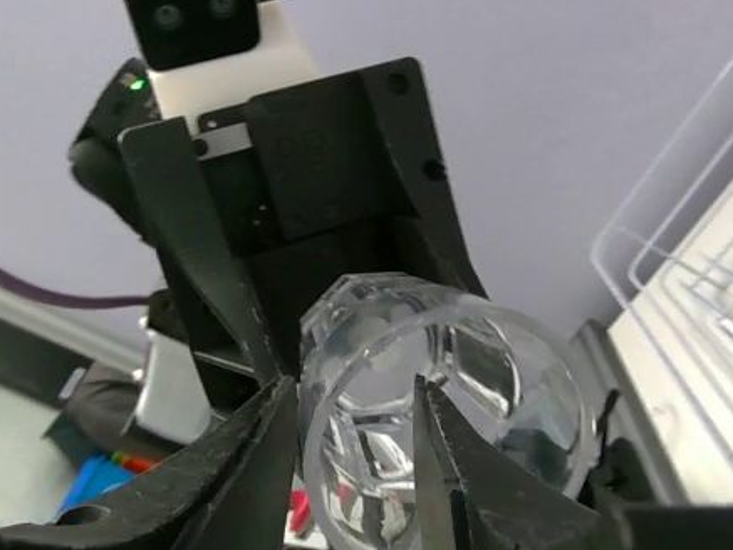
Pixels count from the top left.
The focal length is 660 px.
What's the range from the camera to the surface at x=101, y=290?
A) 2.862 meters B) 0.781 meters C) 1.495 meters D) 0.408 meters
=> B)
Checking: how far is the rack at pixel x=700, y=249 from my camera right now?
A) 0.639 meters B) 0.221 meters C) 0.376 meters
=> A)
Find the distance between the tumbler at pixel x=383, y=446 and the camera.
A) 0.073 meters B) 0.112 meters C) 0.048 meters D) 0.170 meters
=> D)
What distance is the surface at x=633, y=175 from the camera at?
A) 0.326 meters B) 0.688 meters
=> B)
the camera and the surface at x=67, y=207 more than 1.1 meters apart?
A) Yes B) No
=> B)
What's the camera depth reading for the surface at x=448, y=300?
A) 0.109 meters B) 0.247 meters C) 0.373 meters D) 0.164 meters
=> D)
